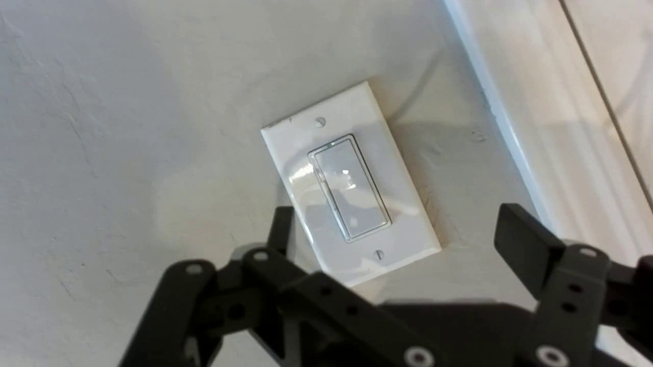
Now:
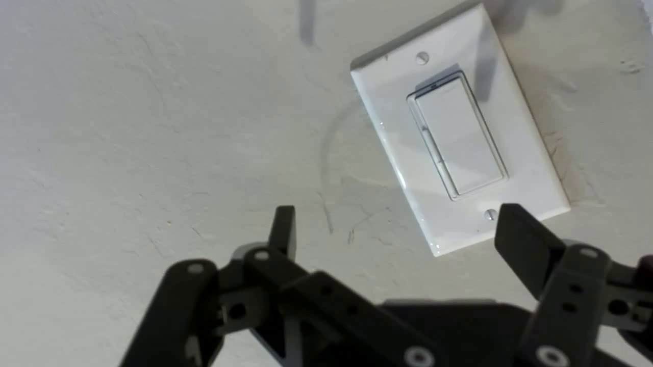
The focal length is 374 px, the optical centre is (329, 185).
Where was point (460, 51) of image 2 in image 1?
[350, 118]
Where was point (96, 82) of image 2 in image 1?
[16, 127]
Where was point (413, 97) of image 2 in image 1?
[313, 153]
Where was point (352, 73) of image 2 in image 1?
[261, 131]
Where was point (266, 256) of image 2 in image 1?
on the gripper
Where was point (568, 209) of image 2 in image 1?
[440, 249]
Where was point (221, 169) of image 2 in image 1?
[138, 213]
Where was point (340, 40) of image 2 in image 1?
[252, 102]
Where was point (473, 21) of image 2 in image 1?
[360, 94]
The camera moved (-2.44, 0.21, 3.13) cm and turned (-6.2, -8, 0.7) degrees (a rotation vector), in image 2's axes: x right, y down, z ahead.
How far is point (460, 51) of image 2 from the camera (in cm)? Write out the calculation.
Match in image 1: (350, 118)
Lens distortion: small
Corrected for the turn = (350, 118) rotated by (6.2, 8, -0.7) degrees = (403, 73)
Disparity in x = 403 - 460 = -57 px
Pixels from centre = 403 - 329 = 74 px
Depth = (focal length * move right - pixels from centre * move ahead) / disparity = (374 * (-2.44) - 74 * 3.13) / (-57) = (-912.56 - 231.62) / (-57) = -1144.18 / (-57) = 20.1 cm
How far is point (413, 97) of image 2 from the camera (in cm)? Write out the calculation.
Match in image 1: (313, 153)
Lens distortion: small
Corrected for the turn = (313, 153) rotated by (6.2, 8, -0.7) degrees = (365, 111)
Disparity in x = 365 - 413 = -48 px
Pixels from centre = 365 - 329 = 36 px
Depth = (focal length * move right - pixels from centre * move ahead) / disparity = (374 * (-2.44) - 36 * 3.13) / (-48) = (-912.56 - 112.68) / (-48) = -1025.24 / (-48) = 21.4 cm
